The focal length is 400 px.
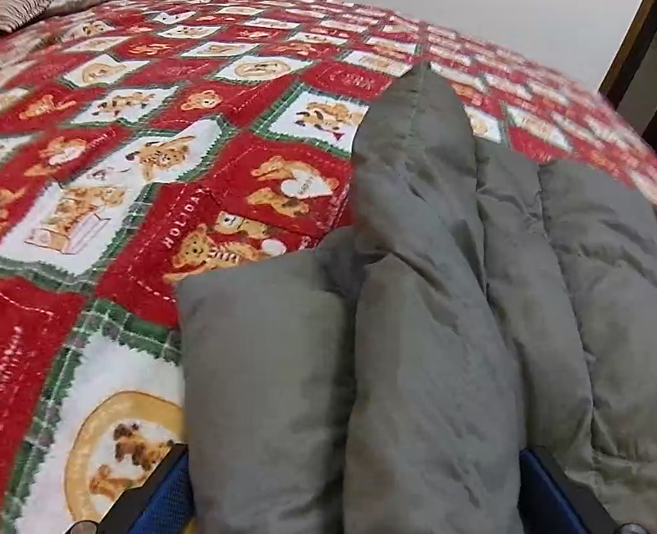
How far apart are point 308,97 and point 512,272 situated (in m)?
0.25

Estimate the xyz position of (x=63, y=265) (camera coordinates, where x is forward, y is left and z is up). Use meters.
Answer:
(0.161, 0.128, 0.007)

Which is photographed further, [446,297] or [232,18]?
[232,18]

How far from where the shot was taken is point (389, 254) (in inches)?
4.44

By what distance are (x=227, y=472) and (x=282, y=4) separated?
0.96 metres

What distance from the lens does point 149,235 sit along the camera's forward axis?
0.574ft

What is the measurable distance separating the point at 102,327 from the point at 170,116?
0.655ft

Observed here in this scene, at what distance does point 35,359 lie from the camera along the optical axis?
0.406 feet

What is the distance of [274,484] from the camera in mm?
88

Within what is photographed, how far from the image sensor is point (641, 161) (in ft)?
1.59

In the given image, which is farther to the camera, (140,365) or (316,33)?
(316,33)

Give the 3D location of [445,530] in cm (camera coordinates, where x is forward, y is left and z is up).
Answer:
(6.8, -2.5, -5.5)

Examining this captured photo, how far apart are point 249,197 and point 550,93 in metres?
0.66

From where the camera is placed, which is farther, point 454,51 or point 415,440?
point 454,51

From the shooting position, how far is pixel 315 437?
9.7 centimetres

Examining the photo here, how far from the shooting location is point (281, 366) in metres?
0.11

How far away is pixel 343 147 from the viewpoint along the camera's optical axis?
0.863ft
